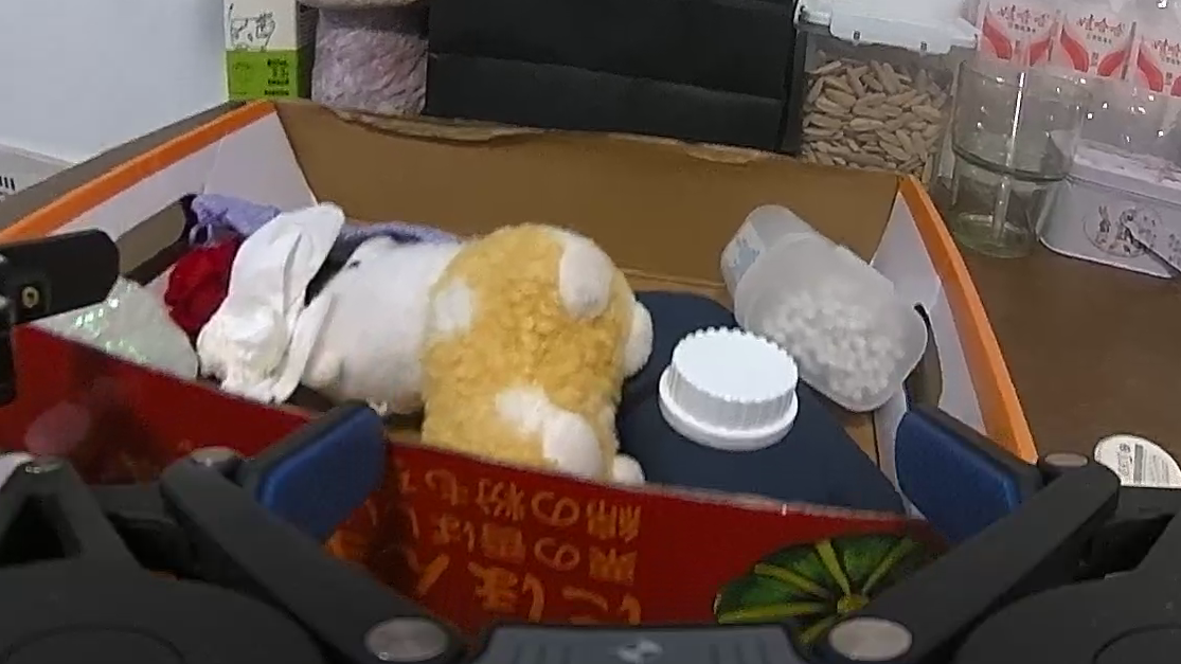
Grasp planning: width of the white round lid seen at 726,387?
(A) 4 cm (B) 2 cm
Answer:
(A) 4 cm
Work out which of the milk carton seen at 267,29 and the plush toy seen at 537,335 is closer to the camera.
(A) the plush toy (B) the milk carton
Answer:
(A) the plush toy
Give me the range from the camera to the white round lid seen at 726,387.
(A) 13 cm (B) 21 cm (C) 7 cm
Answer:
(B) 21 cm
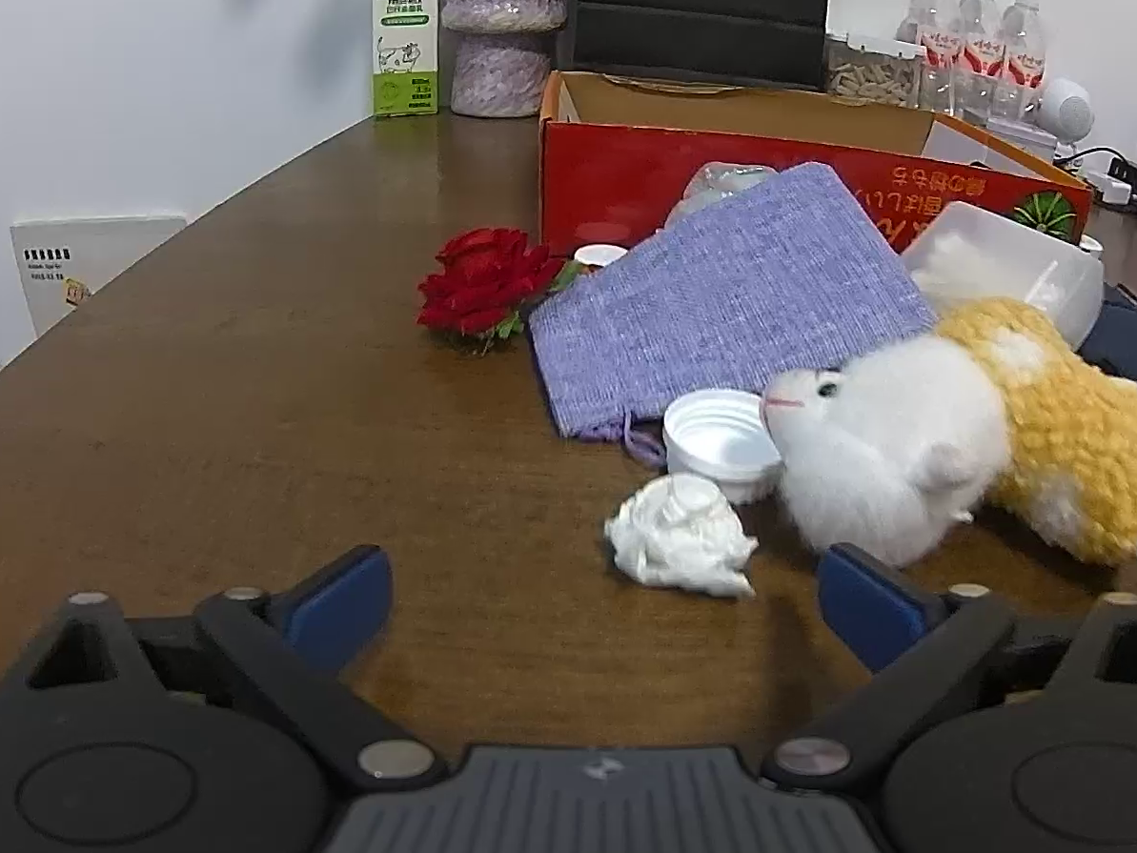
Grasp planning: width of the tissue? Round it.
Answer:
4 cm
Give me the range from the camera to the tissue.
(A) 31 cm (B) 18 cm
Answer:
(B) 18 cm
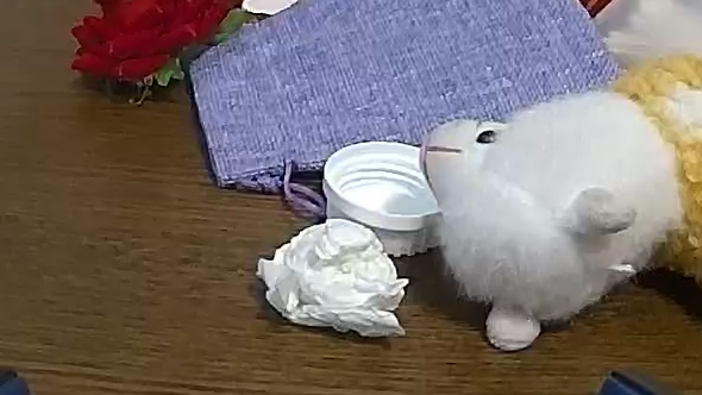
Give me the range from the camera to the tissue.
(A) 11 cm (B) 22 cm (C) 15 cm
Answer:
(B) 22 cm
